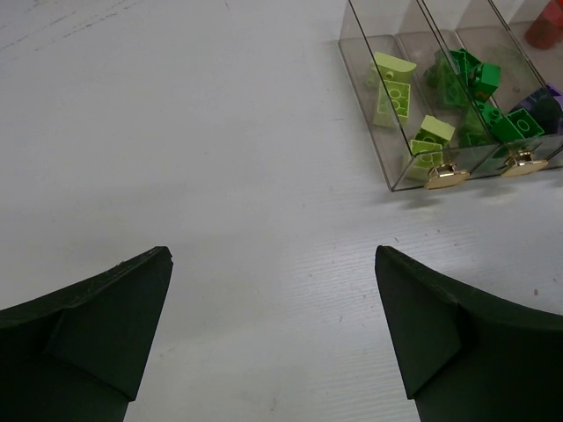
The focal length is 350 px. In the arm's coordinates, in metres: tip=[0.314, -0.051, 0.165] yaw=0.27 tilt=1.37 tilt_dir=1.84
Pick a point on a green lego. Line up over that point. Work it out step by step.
Green lego: pixel (486, 75)
Spot straight below the gripper: (270, 320)
Offset right in the image ≈ 0.229 m
Offset up in the image ≈ 0.251 m
Image right, in the arm's axes = (cos(yaw), sin(yaw)) = (cos(0.27), sin(0.27)) = (0.964, 0.267)
Image up, in the arm's axes = (-sin(yaw), cos(yaw)) = (-0.267, 0.964)
Move = offset right × image right + offset up × image up = 0.229 × (0.964, 0.267) + 0.251 × (-0.267, 0.964) = (0.154, 0.303) m
Target = tip + move = (0.314, -0.051) + (0.154, 0.303) = (0.468, 0.252) m
Distance to move = √(0.154² + 0.303²) = 0.340 m
Lined up before moving (within 0.02 m)? 0.340 ≥ 0.02, so no
